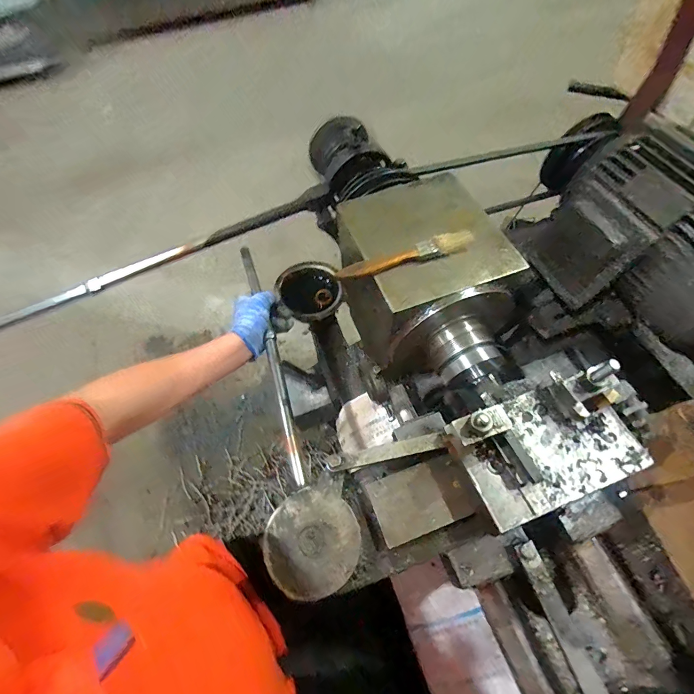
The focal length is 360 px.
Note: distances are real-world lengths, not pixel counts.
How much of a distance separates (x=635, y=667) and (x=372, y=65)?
829mm

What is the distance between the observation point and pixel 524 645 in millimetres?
354

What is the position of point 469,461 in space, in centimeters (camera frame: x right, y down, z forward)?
(12.8, 11.9, 37.6)

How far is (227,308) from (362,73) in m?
0.458

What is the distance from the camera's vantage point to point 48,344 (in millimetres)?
589

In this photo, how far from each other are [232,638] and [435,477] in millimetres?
263

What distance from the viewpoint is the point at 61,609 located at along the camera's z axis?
20.0cm

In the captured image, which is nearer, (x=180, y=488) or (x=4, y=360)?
(x=4, y=360)

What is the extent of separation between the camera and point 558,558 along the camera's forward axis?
424 mm

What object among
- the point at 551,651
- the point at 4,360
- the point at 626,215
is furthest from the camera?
the point at 4,360

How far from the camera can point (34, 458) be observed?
25.7 cm

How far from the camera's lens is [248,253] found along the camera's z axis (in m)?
0.609

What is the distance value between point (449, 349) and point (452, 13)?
57.6cm

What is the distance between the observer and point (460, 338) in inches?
15.30

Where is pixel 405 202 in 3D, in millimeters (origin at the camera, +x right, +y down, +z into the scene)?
(71, -175, 438)

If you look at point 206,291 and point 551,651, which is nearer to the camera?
point 551,651

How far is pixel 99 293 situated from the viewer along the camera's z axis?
1.793 feet

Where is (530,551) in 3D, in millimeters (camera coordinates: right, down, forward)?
(187, 209, 368)

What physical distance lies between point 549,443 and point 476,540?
0.129 metres

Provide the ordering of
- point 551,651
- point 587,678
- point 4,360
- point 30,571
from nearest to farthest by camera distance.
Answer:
1. point 30,571
2. point 587,678
3. point 551,651
4. point 4,360

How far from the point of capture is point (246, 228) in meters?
0.563

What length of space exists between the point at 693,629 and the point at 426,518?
0.371m

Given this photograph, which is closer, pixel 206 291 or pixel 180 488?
pixel 206 291
